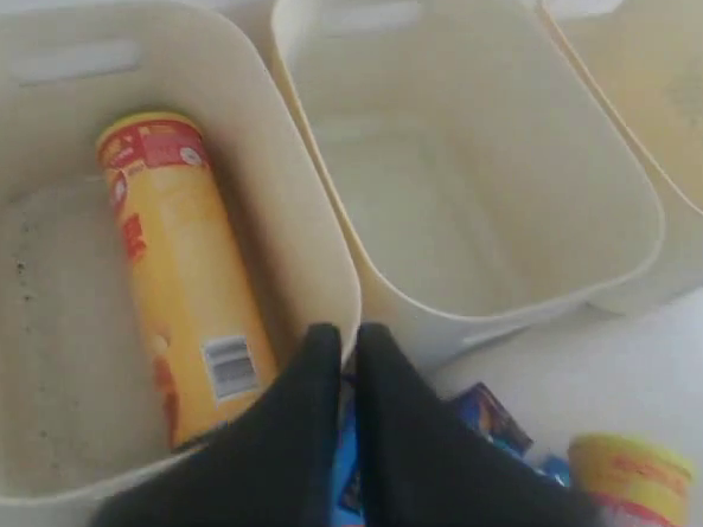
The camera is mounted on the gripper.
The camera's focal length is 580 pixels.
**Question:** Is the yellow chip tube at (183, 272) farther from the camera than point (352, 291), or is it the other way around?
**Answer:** yellow chip tube at (183, 272)

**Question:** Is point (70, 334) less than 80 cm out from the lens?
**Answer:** Yes.

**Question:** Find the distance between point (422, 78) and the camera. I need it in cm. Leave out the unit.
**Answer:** 45.9

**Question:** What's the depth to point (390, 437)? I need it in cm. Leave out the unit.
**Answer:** 7.5

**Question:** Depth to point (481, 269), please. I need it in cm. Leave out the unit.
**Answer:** 45.0

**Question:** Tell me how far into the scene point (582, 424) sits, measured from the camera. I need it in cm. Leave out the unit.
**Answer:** 41.3

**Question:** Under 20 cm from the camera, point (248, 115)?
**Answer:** No.

